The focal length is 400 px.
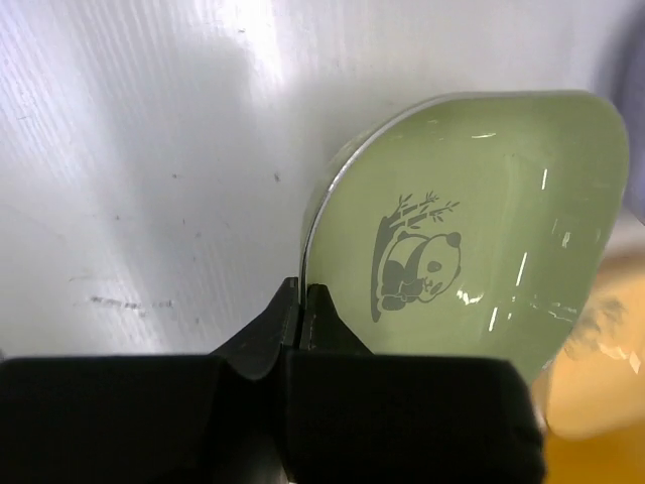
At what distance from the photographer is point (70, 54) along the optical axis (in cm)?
16.8

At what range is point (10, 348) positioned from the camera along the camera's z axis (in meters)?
0.209

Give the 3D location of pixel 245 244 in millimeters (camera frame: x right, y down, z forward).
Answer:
(-43, -1, 220)

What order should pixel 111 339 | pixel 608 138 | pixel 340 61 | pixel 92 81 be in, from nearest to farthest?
pixel 608 138 < pixel 92 81 < pixel 340 61 < pixel 111 339

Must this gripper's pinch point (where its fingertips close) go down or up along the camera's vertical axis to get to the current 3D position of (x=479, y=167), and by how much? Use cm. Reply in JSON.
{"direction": "up", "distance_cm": 5.0}

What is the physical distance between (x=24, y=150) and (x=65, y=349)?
108mm

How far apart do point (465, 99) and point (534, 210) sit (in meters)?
0.066

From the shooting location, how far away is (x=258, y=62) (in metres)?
0.188

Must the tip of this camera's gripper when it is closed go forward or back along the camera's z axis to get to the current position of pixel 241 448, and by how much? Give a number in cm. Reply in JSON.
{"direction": "back", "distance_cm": 9.7}

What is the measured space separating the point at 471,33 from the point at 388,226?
4.97 inches

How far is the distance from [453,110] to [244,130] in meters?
0.100

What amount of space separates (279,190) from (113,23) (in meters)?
0.104

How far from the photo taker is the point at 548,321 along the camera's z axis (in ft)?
0.630

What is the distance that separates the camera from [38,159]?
17.9 centimetres

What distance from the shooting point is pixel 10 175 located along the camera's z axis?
179 millimetres

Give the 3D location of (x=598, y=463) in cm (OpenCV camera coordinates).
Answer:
(20.2, 16.0, 28.8)

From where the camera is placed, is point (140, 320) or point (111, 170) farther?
point (140, 320)

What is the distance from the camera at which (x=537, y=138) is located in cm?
16.5

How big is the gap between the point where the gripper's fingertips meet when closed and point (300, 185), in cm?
8.3

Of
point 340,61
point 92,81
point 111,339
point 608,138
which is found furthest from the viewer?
point 111,339

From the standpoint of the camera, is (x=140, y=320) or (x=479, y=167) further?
(x=140, y=320)

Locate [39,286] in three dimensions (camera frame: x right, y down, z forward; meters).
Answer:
(-0.145, 0.021, 0.200)

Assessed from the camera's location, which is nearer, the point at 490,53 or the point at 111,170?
the point at 111,170

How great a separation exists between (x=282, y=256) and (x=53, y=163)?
12.0cm

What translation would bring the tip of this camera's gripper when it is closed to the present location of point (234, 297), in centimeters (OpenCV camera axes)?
(-4.5, 1.4, 8.1)

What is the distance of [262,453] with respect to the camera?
64mm

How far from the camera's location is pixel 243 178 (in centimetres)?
20.6
